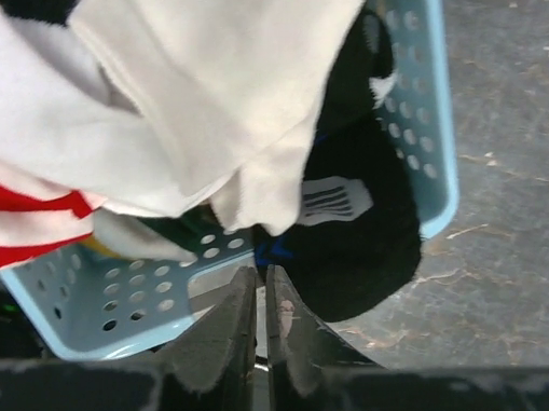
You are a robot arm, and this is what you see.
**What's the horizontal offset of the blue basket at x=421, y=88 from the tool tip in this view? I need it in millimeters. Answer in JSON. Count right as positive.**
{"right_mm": 75}

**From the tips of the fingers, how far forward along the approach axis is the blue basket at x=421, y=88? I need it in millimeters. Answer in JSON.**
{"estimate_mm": 105}

